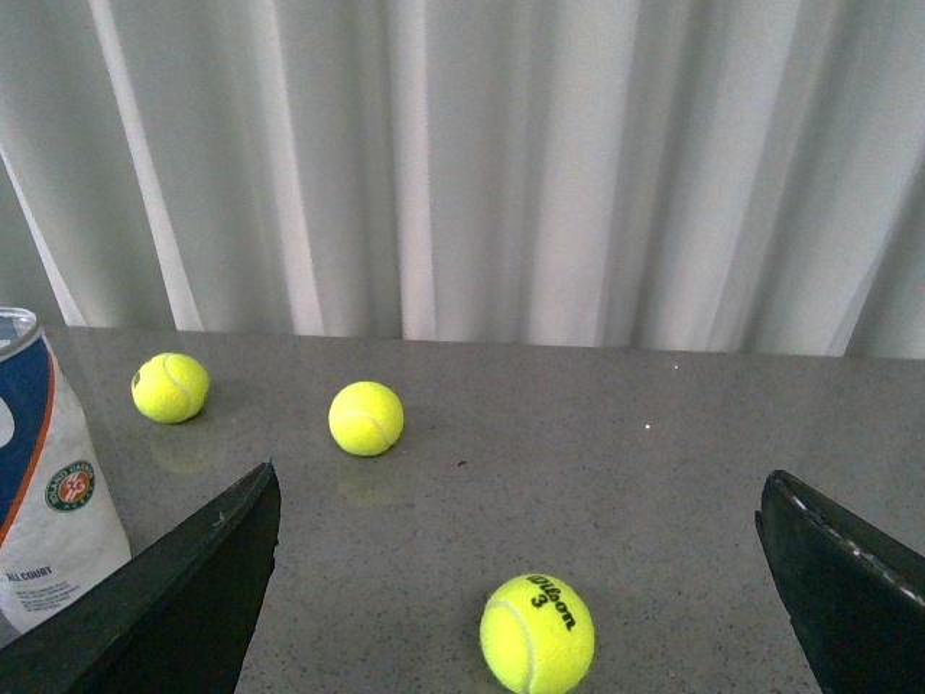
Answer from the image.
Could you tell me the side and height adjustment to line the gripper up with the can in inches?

The planar move that aligns the end effector with the can is 9.0 inches to the left and 6.9 inches down.

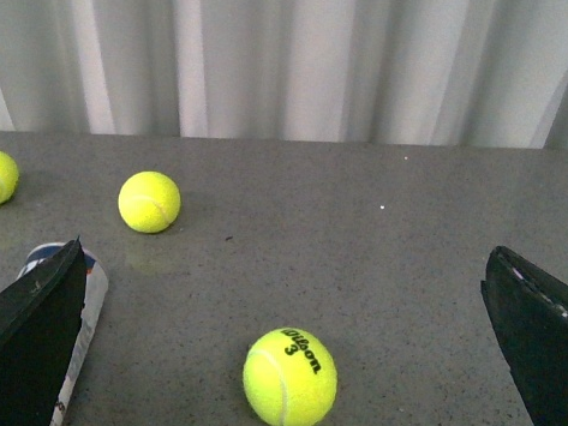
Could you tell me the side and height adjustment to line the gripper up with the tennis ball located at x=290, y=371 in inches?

The planar move that aligns the end effector with the tennis ball located at x=290, y=371 is 1.0 inches to the right and 8.6 inches down.

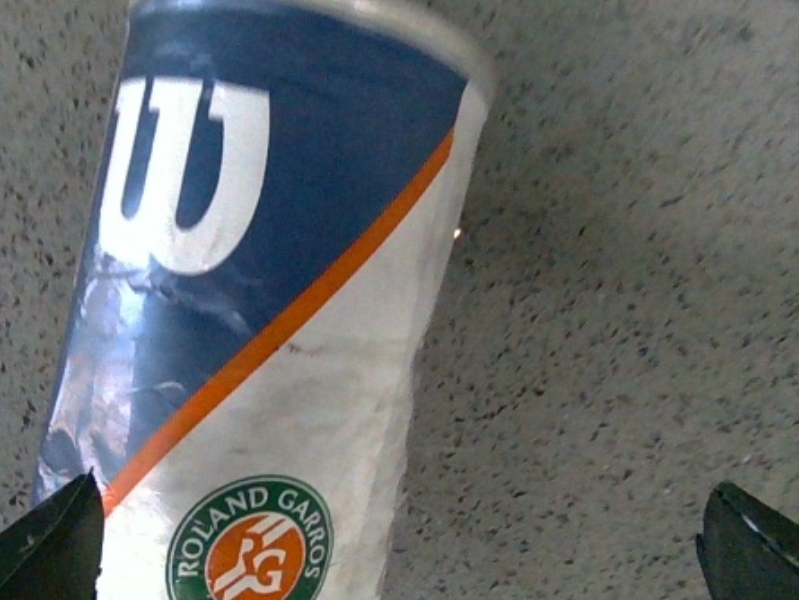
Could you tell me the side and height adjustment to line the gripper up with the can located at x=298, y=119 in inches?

The planar move that aligns the end effector with the can is 0.5 inches to the left and 1.7 inches up.

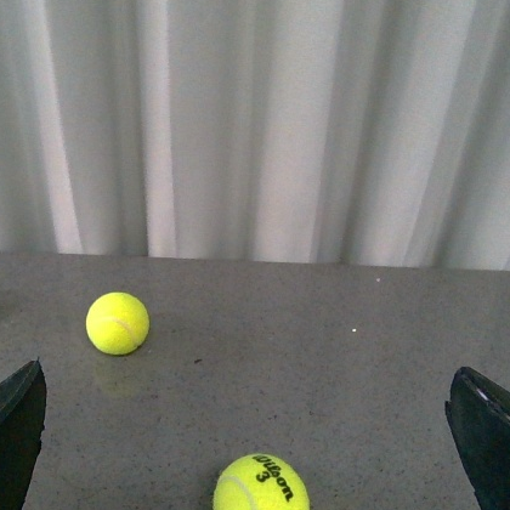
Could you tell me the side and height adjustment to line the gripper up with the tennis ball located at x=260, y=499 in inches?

The planar move that aligns the end effector with the tennis ball located at x=260, y=499 is 1.2 inches to the right and 8.6 inches down.

